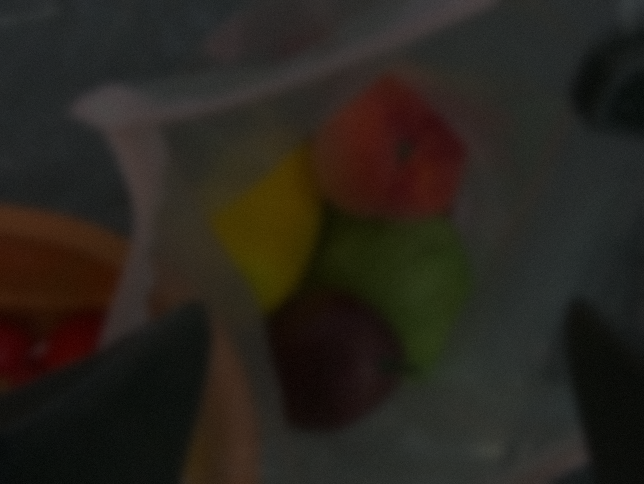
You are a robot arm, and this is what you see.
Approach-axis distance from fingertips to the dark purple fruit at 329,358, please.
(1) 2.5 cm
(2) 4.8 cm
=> 1
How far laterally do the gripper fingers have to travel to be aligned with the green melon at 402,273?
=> right: 0.6 cm
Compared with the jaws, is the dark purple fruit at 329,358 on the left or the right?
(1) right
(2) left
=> 2
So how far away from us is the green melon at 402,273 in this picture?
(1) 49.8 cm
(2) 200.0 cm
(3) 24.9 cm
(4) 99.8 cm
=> 3
